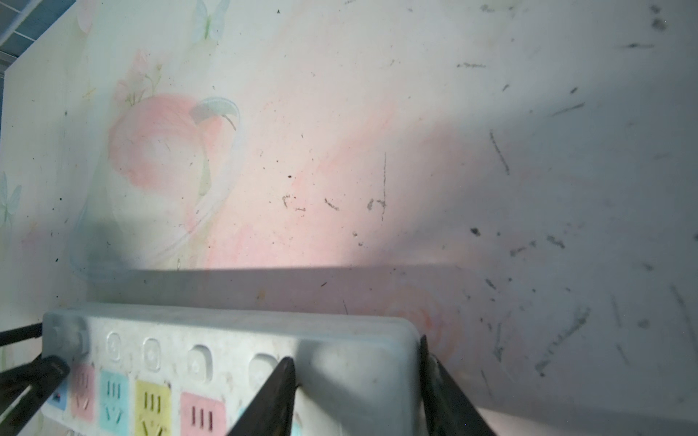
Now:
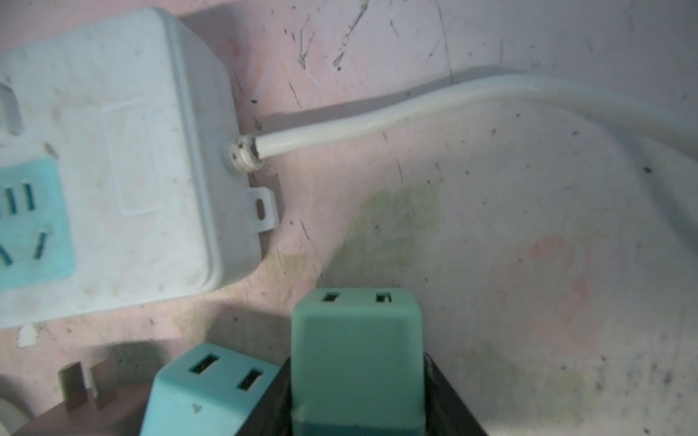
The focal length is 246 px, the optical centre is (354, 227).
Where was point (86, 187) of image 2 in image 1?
out of view
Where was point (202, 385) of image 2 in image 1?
out of view
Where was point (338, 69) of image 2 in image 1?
[541, 375]
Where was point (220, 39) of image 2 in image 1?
[414, 308]
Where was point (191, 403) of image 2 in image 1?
out of view
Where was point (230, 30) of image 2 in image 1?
[424, 303]
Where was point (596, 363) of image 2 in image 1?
out of view
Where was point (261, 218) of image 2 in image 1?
out of view
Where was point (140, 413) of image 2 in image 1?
out of view
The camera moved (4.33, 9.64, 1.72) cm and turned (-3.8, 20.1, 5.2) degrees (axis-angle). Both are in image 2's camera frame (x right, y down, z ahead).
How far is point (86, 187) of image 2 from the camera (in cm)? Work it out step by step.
In image 1: out of view, so can't triangulate
Depth ≈ 7.2 cm
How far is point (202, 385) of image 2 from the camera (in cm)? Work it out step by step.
In image 1: out of view, so can't triangulate
Depth ≈ 7.9 cm
